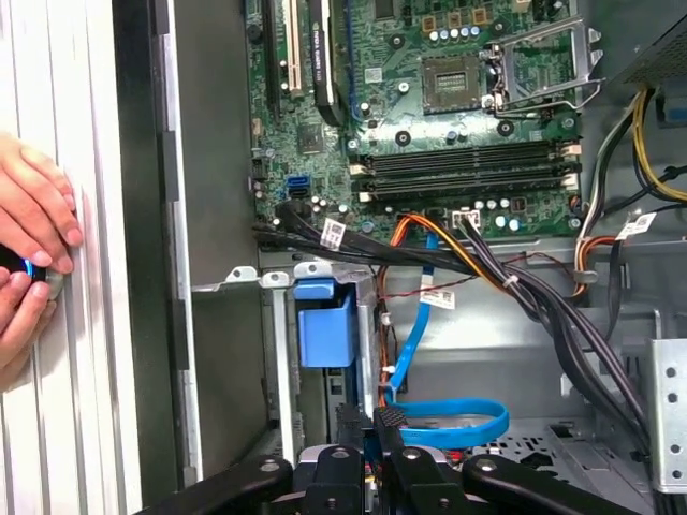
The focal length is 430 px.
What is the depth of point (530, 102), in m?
0.31
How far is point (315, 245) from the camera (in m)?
0.28
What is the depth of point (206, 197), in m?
0.24
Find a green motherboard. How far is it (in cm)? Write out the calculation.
Position in the image: (411, 138)
Edges: (251, 120), (578, 120)
Size in the image = 578 - 251 = 327 px
Real size ~ 24.4 cm
Distance = focal length * real size / size in the image = 430 * 24.4 / 327 = 32.1 cm
